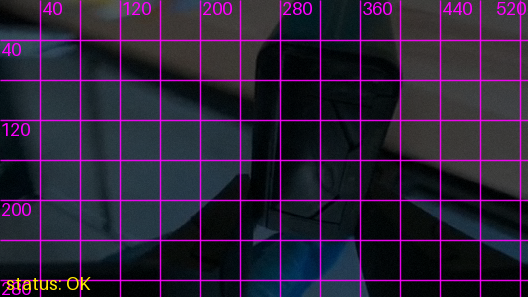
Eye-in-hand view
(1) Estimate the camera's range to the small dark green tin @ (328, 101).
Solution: 75 mm.
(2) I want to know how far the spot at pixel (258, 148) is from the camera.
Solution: Around 87 mm.
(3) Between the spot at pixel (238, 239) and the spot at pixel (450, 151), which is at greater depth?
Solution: Looks like the spot at pixel (450, 151).
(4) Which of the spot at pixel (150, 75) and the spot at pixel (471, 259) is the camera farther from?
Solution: Farther: the spot at pixel (150, 75)
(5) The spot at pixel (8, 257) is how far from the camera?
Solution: Depth: 3321 mm.
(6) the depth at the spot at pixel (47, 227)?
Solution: It's roughly 2601 mm from the lens.
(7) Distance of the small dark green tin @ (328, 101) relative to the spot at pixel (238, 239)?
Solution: I'd say 35 mm.
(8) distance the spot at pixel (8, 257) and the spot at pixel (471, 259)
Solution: About 4148 mm, straight-line.
